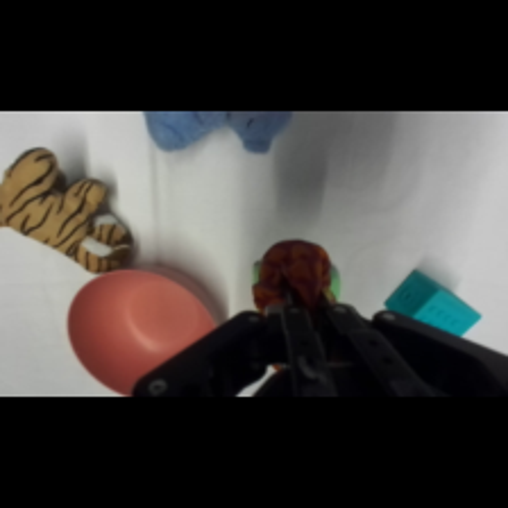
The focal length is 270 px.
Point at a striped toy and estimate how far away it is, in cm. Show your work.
Position in the image: (62, 212)
Endpoints: (51, 246), (86, 177)
Size in the image = sqrt((86 - 51)^2 + (246 - 177)^2) = 77 px
True size ≈ 7.6 cm
Depth = focal length * true size / size in the image = 270 * 7.6 / 77 = 26.6 cm
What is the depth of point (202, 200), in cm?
30.6
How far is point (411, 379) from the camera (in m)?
0.073
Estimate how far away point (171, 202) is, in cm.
31.0
